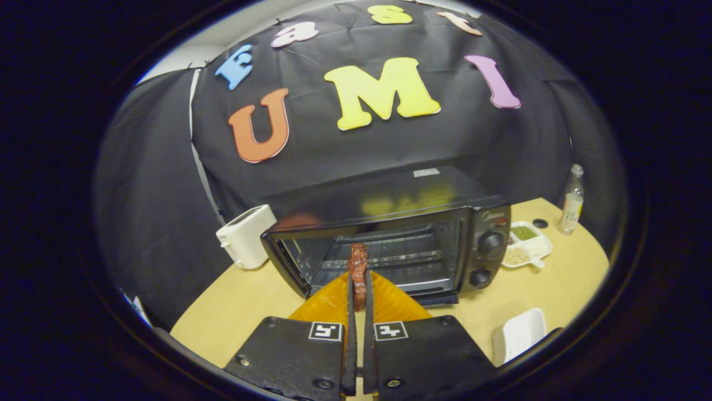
Q1. how far apart the toaster oven near 389,195 and the spot at pixel 214,210
[centimeters]
A1. 90.8 centimetres

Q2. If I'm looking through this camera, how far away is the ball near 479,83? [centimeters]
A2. This image doesn't seem to have a ball in it.

